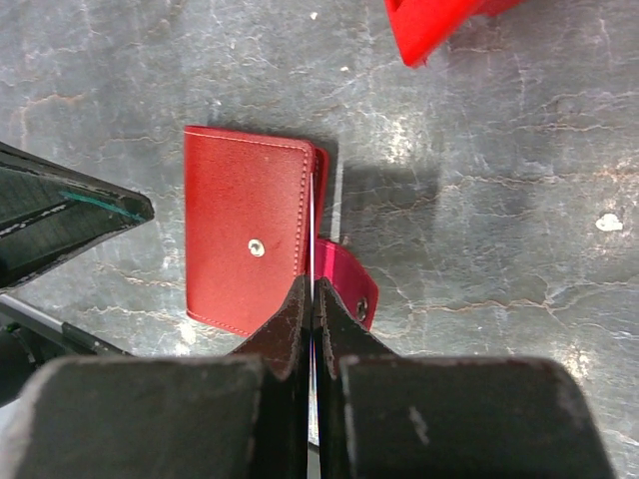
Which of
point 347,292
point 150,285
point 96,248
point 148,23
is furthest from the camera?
point 96,248

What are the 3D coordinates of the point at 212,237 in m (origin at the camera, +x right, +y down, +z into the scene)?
(-0.053, -0.002, 0.197)

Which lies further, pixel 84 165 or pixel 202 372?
pixel 84 165

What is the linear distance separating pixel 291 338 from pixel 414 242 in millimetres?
91

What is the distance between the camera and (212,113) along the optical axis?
0.200 meters

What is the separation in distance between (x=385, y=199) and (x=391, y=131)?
2.8cm

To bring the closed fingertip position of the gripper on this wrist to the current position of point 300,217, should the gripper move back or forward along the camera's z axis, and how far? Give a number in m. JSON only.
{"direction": "forward", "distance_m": 0.019}

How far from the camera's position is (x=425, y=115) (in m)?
0.150

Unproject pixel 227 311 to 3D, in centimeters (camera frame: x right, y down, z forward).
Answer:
(-4.8, 3.7, 20.5)

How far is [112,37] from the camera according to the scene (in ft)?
0.726

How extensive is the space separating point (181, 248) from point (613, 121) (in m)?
0.214

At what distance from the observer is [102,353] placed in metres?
0.310

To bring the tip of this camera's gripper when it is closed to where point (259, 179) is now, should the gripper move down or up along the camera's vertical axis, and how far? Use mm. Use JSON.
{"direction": "up", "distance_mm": 45}

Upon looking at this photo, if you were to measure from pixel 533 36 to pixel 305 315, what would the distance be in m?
0.117

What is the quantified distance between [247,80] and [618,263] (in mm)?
168

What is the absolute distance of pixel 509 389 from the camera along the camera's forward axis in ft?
0.107

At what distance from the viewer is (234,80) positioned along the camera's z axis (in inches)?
7.41

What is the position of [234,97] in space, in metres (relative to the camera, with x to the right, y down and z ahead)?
(-0.041, -0.070, 0.191)

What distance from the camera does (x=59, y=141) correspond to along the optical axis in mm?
270

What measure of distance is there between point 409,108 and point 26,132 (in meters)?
0.289

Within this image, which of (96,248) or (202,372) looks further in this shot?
(96,248)

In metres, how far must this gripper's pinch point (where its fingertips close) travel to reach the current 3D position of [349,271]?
0.029

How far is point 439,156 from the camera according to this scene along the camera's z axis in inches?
5.95

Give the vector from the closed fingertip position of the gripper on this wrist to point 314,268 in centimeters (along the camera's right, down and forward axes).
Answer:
(0.0, -0.5, 2.6)

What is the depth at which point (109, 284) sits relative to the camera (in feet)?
0.932

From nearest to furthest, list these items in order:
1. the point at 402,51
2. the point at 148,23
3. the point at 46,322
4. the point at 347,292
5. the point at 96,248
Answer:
the point at 402,51 → the point at 347,292 → the point at 148,23 → the point at 96,248 → the point at 46,322

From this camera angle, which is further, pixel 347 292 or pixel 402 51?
pixel 347 292
